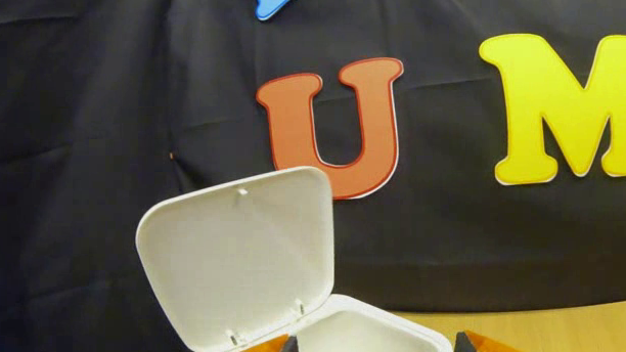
Looking at point (465, 25) and point (150, 236), the one further back is point (465, 25).
Point (521, 223) sits 47.2 cm from the camera.
The distance between the camera and point (552, 267) comes out to 45.5 cm.
Depth-wise, point (315, 129) exceeds point (274, 254) by 31.3 cm.
